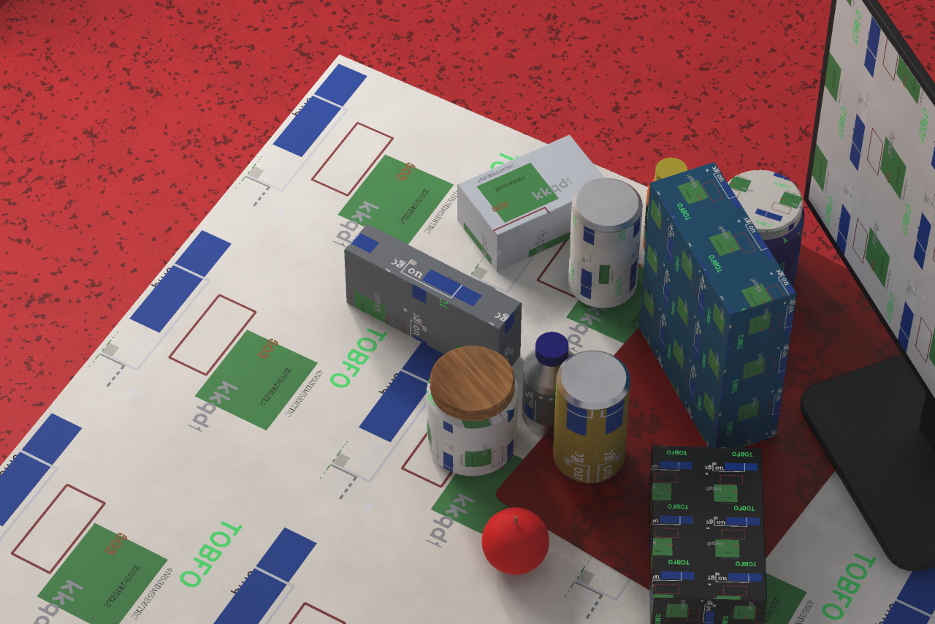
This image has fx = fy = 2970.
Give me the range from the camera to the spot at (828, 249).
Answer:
3.86m
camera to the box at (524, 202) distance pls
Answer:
2.85m
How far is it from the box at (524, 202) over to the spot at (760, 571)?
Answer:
0.47m
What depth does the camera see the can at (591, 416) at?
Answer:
2.62m
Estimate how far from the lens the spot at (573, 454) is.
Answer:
2.68m
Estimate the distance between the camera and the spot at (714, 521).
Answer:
2.61m
